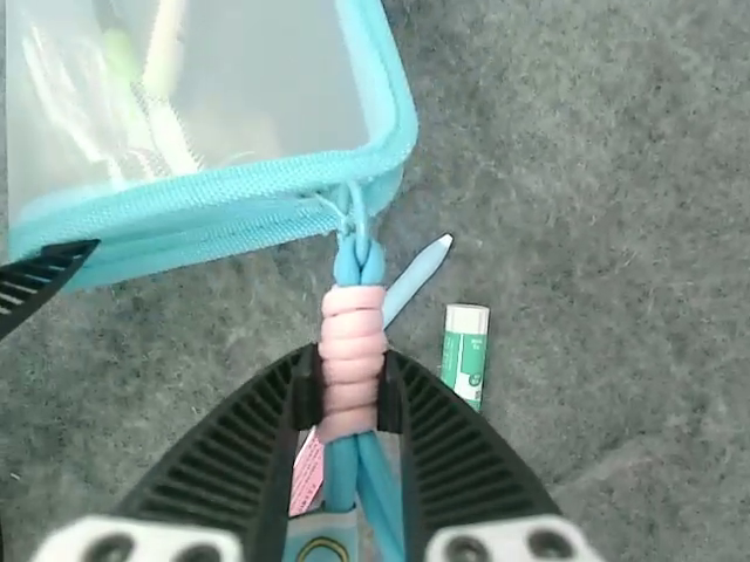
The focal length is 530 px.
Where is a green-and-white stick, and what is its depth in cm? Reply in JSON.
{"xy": [465, 353], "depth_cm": 24.2}
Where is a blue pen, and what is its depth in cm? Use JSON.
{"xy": [416, 282], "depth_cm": 25.1}
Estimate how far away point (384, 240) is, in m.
0.255
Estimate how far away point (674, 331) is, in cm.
26.2
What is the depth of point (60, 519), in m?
0.255
